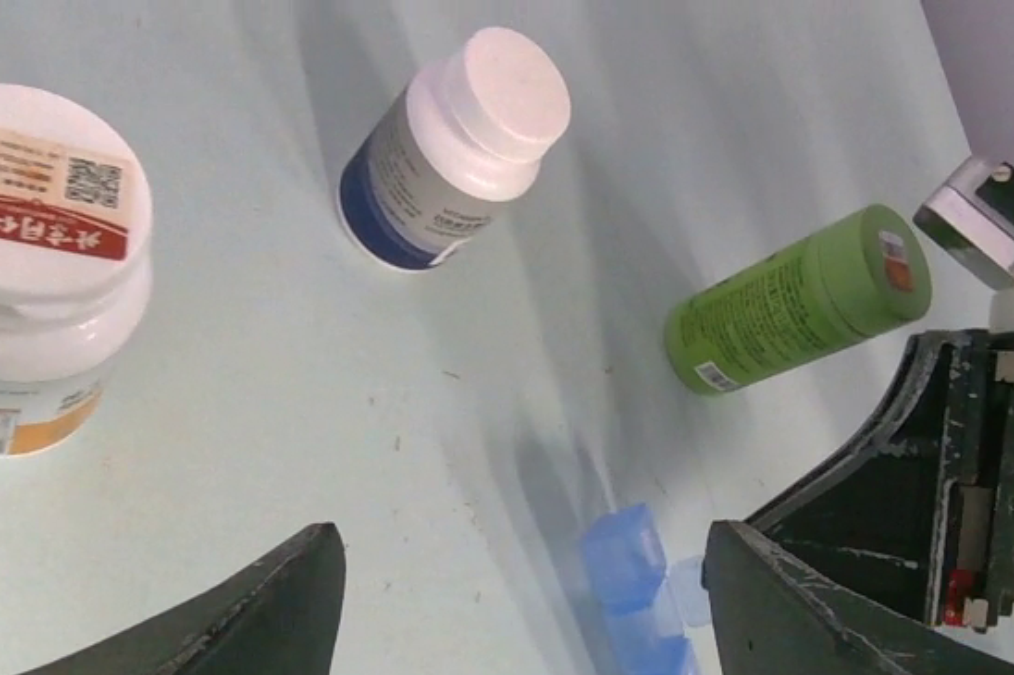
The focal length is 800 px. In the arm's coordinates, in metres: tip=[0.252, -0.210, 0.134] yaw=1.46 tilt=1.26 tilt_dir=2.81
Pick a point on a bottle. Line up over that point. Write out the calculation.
Bottle: at (443, 165)
Spot straight below the gripper: (296, 614)
Error right in the picture ≈ 0.012 m
Error up in the picture ≈ 0.132 m
Picture right, in the arm's axes = (cos(yaw), sin(yaw)) = (cos(1.46), sin(1.46)) = (0.111, 0.994)
Picture up, in the arm's axes = (-sin(yaw), cos(yaw)) = (-0.994, 0.111)
Move = error right * picture right + error up * picture up = 0.012 * (0.111, 0.994) + 0.132 * (-0.994, 0.111) = (-0.130, 0.027) m
Goal = tip + move = (0.252, -0.210) + (-0.130, 0.027) = (0.122, -0.183) m
Length of the move = sqrt((-0.130)^2 + 0.027^2) = 0.133 m
Lined up already (within 0.02 m)? 0.133 >= 0.02, so no
